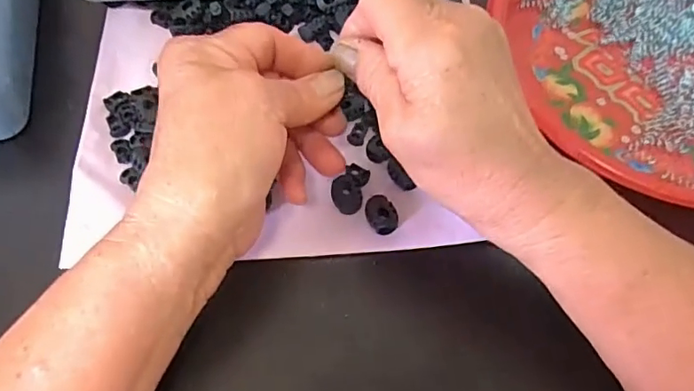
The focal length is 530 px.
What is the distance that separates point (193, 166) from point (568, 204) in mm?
151

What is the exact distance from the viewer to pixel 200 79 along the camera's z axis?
0.702 feet

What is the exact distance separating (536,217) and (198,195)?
0.447 ft

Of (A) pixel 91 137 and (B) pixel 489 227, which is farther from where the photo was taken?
(A) pixel 91 137

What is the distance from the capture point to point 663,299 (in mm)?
214

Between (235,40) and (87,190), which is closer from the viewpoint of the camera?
(235,40)

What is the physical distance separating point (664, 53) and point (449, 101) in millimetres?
253

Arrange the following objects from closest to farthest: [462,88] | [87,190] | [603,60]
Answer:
1. [462,88]
2. [87,190]
3. [603,60]

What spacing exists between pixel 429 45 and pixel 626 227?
11.2 cm

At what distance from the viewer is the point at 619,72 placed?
1.201 feet

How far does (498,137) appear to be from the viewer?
21.4 centimetres

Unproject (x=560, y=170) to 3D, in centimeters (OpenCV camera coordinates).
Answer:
(9.1, -1.1, 22.6)

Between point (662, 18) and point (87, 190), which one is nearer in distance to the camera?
point (87, 190)

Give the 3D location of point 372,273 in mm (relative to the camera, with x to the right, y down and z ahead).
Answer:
(16, 50, 343)

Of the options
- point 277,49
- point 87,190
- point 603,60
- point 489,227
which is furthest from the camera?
point 603,60

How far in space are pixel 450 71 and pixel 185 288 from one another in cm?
13.4

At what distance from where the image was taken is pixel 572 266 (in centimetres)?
22.0

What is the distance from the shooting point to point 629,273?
8.44 inches

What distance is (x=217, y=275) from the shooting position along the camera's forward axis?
8.77 inches

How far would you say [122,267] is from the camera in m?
0.20

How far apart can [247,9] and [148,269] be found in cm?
22.1

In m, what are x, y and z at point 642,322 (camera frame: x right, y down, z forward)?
(0.121, 0.052, 0.217)

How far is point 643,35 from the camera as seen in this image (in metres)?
0.38
